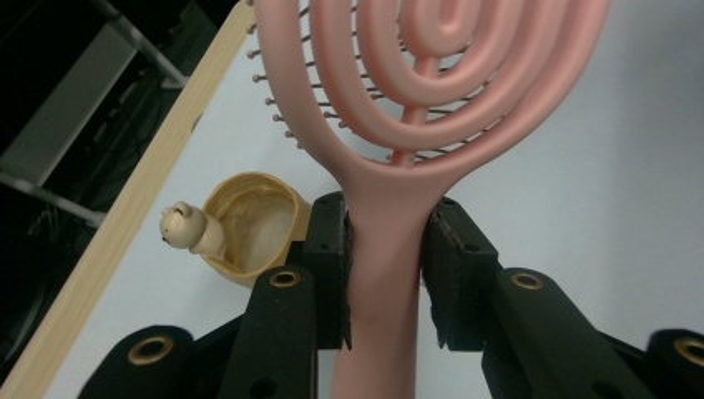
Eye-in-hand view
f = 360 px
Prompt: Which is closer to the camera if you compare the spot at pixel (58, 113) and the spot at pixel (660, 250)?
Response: the spot at pixel (660, 250)

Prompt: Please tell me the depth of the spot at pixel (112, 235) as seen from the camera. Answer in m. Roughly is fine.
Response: around 0.41 metres

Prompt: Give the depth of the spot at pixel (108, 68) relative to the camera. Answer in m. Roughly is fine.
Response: around 1.54 metres

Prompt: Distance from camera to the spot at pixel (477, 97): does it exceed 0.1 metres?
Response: no

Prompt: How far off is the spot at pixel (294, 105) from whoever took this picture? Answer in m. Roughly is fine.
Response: around 0.07 metres

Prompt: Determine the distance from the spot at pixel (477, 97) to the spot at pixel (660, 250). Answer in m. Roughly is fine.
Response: around 0.20 metres

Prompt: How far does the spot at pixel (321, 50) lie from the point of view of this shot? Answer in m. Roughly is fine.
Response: around 0.07 metres

